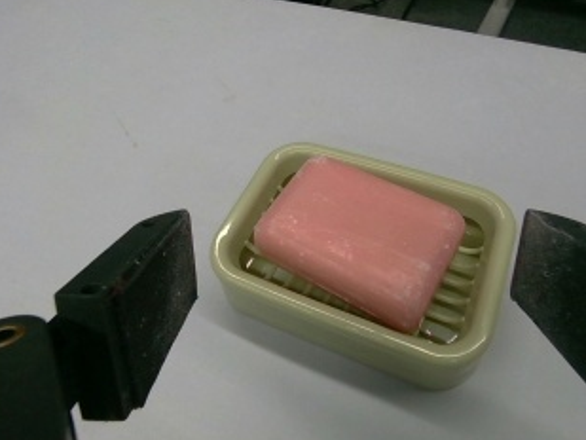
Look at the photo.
Input: At which pixel can you see the white tabletop, and how far away, in cm?
Output: x=80, y=114, 30.5 centimeters
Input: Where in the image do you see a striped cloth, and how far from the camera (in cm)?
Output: I'd need a view that shows the striped cloth, and this one doesn't.
Input: Check whether the camera can see a cream soap dish.
Output: yes
